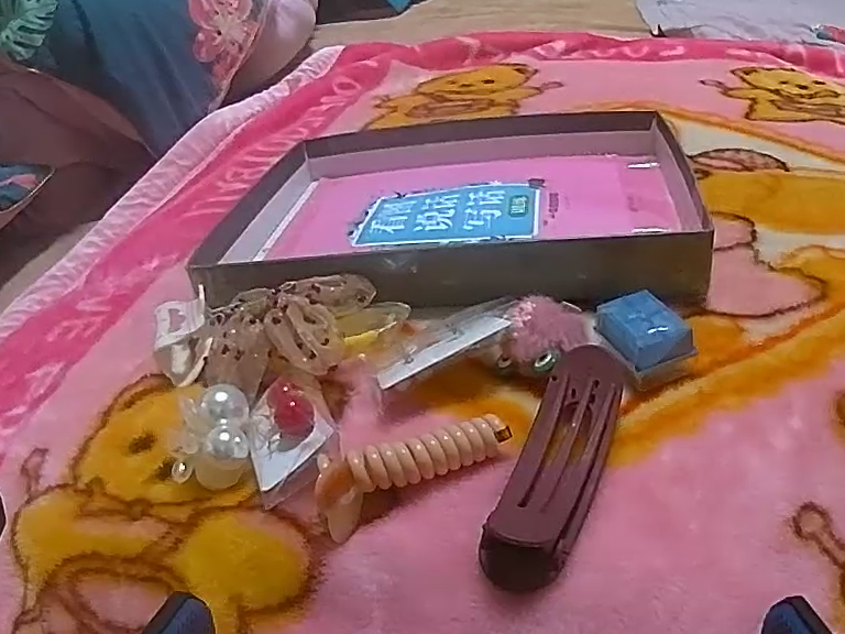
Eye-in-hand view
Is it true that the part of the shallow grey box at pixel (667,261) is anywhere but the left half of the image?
yes
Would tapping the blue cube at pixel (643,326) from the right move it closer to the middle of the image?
yes
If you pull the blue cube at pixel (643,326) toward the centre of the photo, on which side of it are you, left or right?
left
